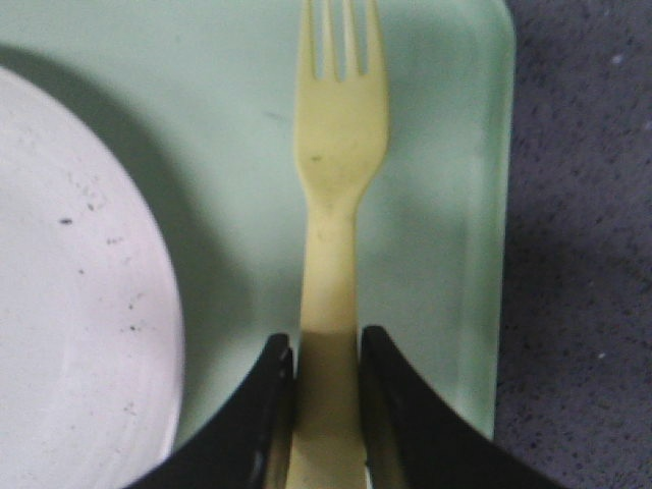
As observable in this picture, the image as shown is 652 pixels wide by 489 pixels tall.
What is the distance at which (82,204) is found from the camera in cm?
17.1

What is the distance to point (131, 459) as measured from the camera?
0.160m

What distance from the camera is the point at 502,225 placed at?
180 mm

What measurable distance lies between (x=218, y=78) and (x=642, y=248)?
167mm

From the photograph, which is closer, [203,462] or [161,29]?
[203,462]

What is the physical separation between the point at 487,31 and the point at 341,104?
0.082 m

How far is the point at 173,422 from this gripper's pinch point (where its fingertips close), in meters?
0.069

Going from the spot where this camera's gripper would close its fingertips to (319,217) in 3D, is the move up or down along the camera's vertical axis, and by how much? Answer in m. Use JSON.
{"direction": "up", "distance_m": 0.036}

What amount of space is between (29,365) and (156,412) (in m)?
0.049

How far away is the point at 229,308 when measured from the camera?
0.178 m

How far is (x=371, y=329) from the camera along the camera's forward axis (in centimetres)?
11.5

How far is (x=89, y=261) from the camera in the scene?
17.2cm

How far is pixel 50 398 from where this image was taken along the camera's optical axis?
0.170 metres

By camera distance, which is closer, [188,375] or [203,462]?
[203,462]

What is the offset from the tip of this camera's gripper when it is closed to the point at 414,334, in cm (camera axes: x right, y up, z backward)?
(3.0, -0.5, -6.4)

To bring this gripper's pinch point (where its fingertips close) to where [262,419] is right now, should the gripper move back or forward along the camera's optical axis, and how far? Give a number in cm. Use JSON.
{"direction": "back", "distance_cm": 3.9}

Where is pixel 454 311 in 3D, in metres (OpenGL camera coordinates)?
(0.047, -0.028, -0.180)

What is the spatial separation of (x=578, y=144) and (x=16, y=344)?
21.0 cm

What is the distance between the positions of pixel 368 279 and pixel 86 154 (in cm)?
10.3

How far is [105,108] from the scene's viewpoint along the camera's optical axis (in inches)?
6.98

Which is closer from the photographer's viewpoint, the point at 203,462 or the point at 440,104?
the point at 203,462

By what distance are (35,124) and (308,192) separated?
10.4cm

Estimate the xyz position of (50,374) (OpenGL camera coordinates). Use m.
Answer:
(-0.092, -0.048, -0.170)

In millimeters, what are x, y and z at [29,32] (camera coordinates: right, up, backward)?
(-102, 70, -176)

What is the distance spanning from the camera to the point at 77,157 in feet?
0.542
